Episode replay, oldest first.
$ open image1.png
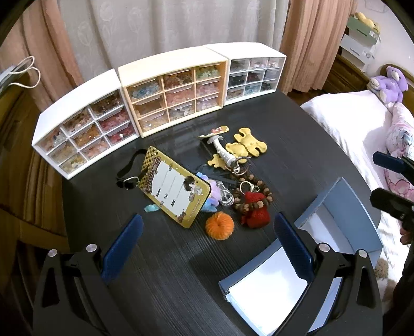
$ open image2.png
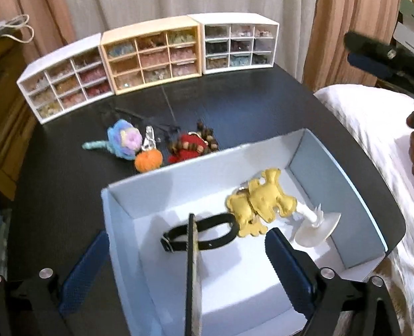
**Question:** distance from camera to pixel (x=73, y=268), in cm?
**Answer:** about 6.3 cm

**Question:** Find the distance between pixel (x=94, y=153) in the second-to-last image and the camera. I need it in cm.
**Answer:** about 24.7 cm

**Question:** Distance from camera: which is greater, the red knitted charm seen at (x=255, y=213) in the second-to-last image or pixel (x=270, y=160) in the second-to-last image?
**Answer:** pixel (x=270, y=160) in the second-to-last image

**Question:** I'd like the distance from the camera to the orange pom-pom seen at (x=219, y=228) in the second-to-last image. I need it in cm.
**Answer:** about 18.6 cm

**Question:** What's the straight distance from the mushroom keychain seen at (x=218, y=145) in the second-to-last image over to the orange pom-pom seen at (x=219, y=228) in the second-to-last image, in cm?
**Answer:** about 13.3 cm

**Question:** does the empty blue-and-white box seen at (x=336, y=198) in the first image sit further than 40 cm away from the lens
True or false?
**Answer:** false

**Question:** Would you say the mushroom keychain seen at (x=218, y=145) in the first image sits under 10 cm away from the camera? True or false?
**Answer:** false

